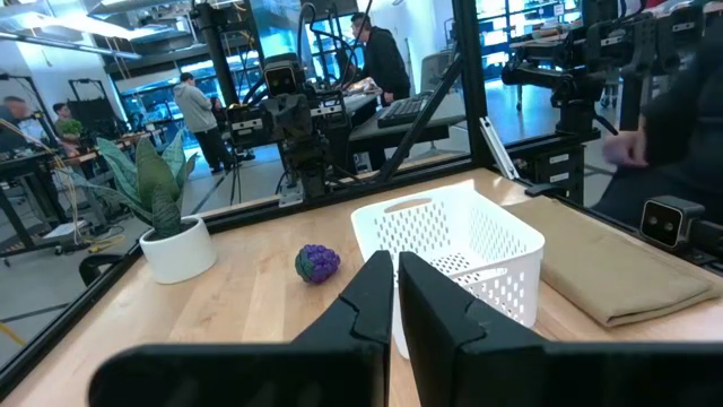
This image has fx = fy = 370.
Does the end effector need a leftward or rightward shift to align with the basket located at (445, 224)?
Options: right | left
right
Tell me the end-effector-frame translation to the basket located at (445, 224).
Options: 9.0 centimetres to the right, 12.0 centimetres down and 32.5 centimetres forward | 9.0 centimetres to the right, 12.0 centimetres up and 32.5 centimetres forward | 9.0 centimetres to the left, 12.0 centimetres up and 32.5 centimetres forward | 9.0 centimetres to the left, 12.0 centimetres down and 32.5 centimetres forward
9.0 centimetres to the right, 12.0 centimetres down and 32.5 centimetres forward
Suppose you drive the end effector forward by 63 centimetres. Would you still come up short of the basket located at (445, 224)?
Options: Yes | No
No
